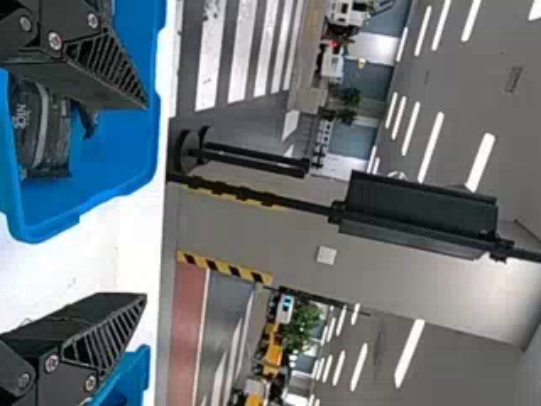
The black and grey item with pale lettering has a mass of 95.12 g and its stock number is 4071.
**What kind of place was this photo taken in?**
A large indoor hall with strip lights

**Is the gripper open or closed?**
Open

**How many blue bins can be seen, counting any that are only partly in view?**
Two

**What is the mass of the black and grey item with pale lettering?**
The black and grey item has a mass of 95.12 g.

**Let me know whether the spot seen at (x=44, y=131) is farther from the camera than 0.68 m. Return a boolean.**
false

